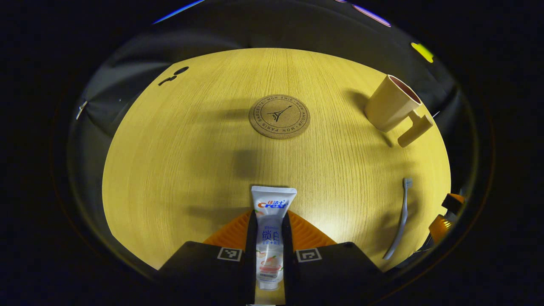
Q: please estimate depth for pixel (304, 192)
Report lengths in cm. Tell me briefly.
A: Roughly 15.2 cm.
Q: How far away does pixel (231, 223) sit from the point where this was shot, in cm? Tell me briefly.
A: 10.5 cm or so.
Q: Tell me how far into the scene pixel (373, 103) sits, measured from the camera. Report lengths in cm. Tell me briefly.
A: About 16.5 cm.
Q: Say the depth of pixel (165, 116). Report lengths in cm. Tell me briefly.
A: Close to 19.4 cm.
